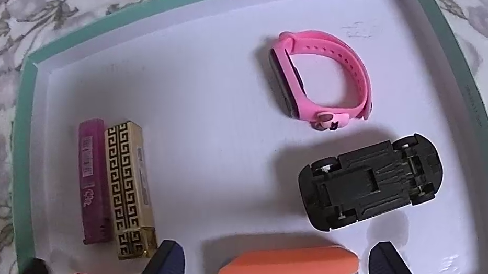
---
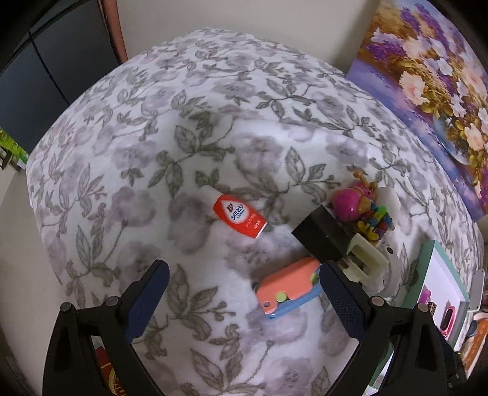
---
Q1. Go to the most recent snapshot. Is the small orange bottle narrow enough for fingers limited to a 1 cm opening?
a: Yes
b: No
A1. b

